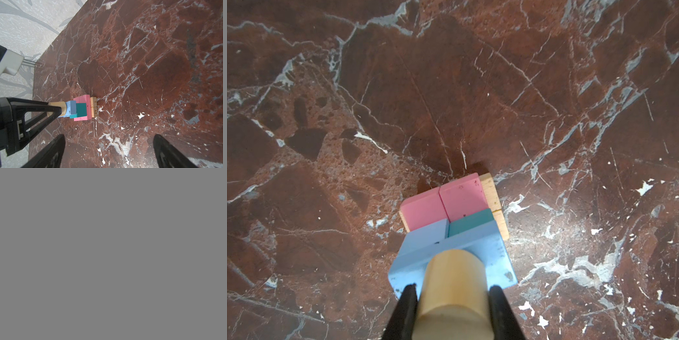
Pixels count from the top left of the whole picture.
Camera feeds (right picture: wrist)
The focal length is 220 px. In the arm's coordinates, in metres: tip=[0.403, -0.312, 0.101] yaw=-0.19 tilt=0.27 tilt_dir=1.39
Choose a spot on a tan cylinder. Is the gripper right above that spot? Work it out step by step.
Tan cylinder: at (454, 311)
Spot straight below the gripper: (458, 301)
Offset right in the picture ≈ -0.002 m
Offset up in the picture ≈ 0.010 m, ignoring height (the point only appears below the landing spot because of the viewpoint)
Picture right, in the arm's axes = (cos(yaw), sin(yaw)) = (cos(-0.19), sin(-0.19)) = (0.982, -0.189)
Picture up, in the arm's axes = (-sin(yaw), cos(yaw)) = (0.189, 0.982)
Move = offset right × picture right + offset up × picture up = -0.002 × (0.982, -0.189) + 0.010 × (0.189, 0.982) = (0.000, 0.010) m
Goal = tip + move = (0.403, -0.312) + (0.000, 0.010) = (0.403, -0.302) m
Distance to move = √(0.000² + 0.010²) = 0.010 m
Lined up (within 0.02 m)? 0.010 < 0.02, so yes
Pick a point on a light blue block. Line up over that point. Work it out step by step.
Light blue block: at (490, 254)
Spot straight below the gripper: (458, 301)
Offset right in the picture ≈ 0.015 m
Offset up in the picture ≈ 0.012 m
Picture right, in the arm's axes = (cos(yaw), sin(yaw)) = (cos(-0.19), sin(-0.19)) = (0.982, -0.189)
Picture up, in the arm's axes = (-sin(yaw), cos(yaw)) = (0.189, 0.982)
Move = offset right × picture right + offset up × picture up = 0.015 × (0.982, -0.189) + 0.012 × (0.189, 0.982) = (0.017, 0.009) m
Goal = tip + move = (0.403, -0.312) + (0.017, 0.009) = (0.420, -0.303) m
Distance to move = √(0.017² + 0.009²) = 0.019 m
Lined up already (within 0.02 m)? 0.019 < 0.02, so yes
